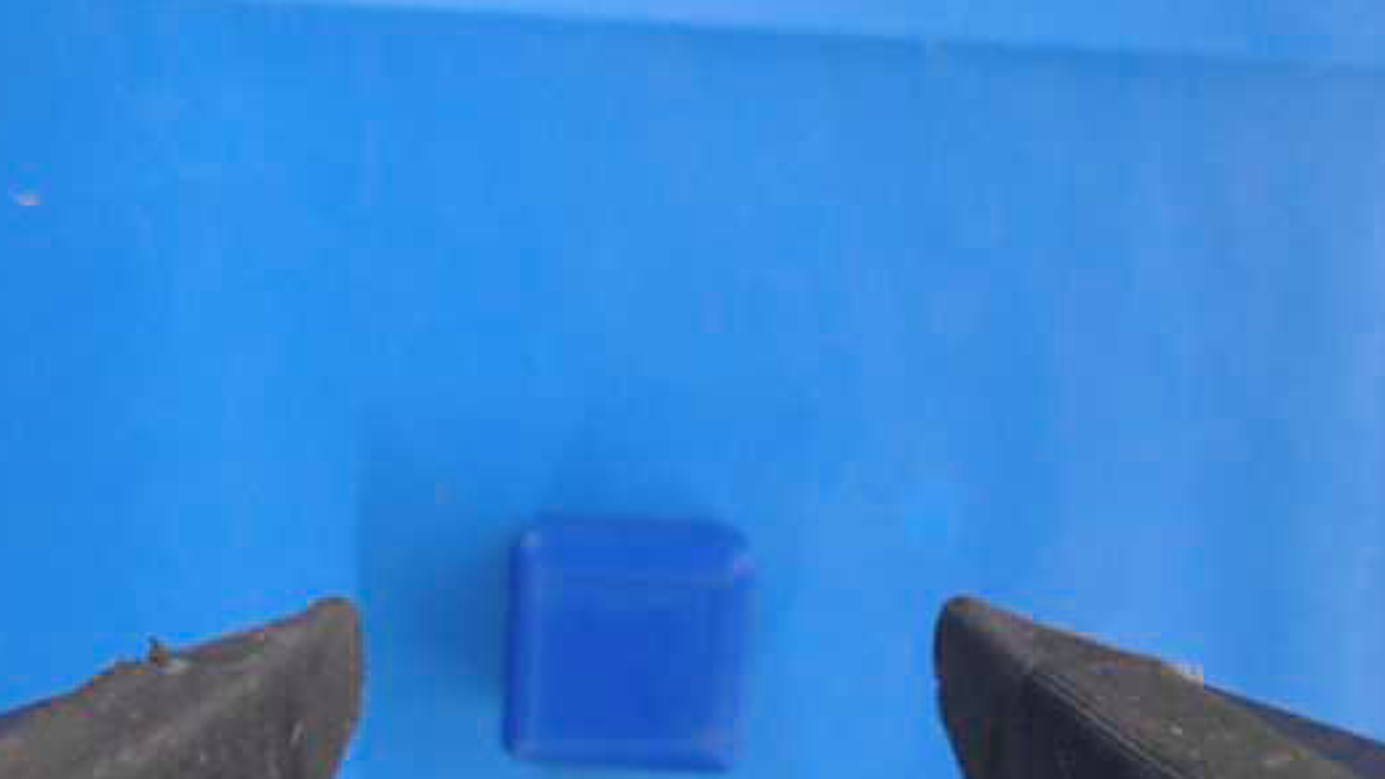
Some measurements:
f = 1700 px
What's the range from the camera to the blue block? A rough figure will do. Say it as you would aloud. Two hundred eighty-two millimetres
For my lab report, what is the width of the blue block? A rough figure will do. Say it as you would aloud. Forty-one millimetres
